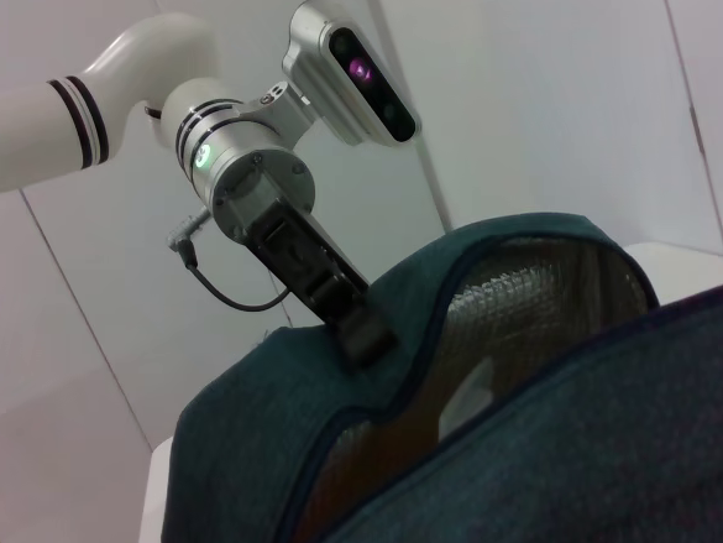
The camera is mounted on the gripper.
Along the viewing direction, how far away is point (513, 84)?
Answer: 0.991 m
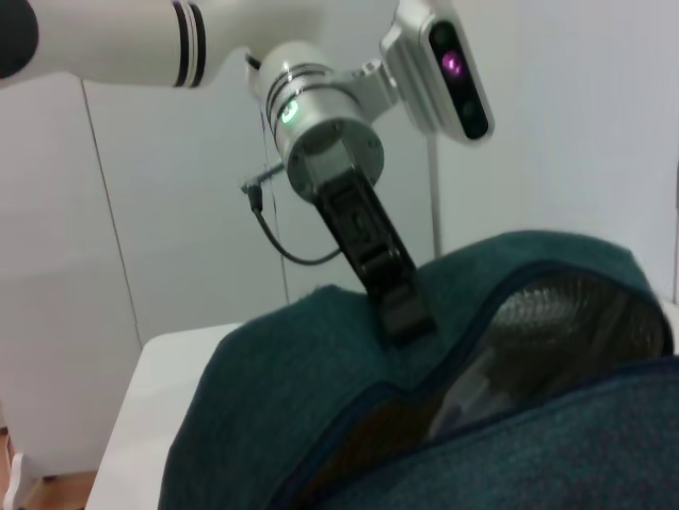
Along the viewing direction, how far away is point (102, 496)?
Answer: 0.491 m
